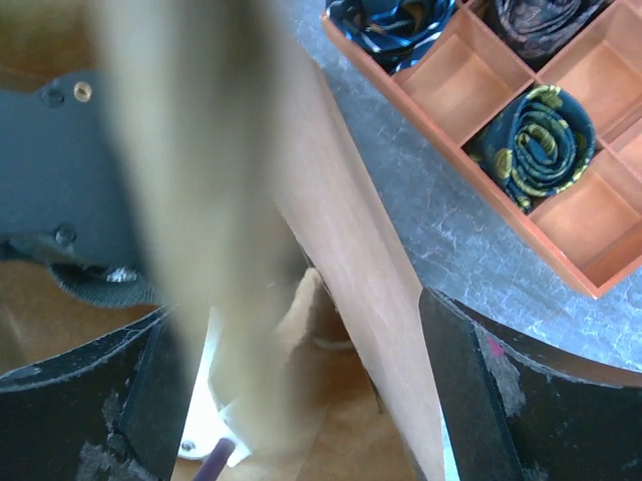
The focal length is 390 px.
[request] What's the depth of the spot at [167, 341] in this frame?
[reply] The depth is 106 millimetres.
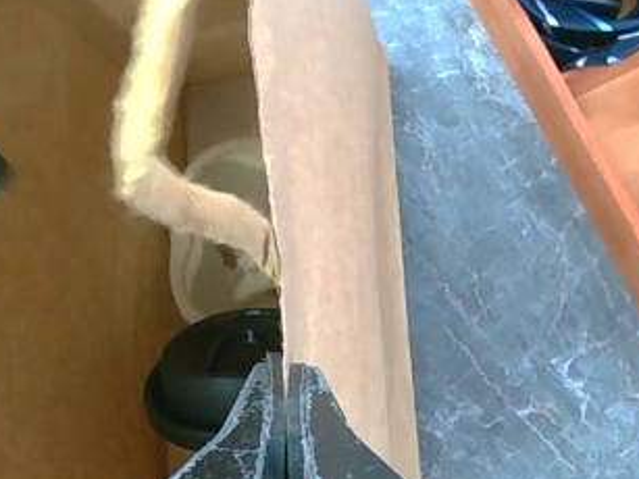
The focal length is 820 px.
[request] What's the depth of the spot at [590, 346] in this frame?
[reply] The depth is 429 millimetres.
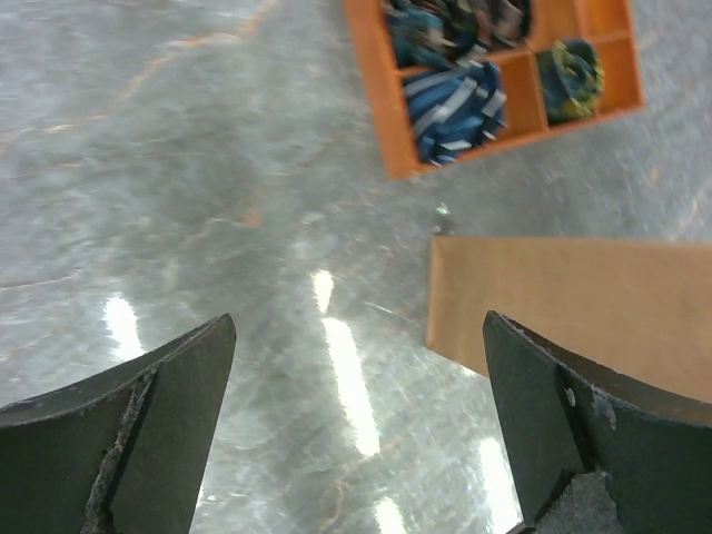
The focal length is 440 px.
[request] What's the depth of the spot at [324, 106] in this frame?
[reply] The depth is 403 millimetres.
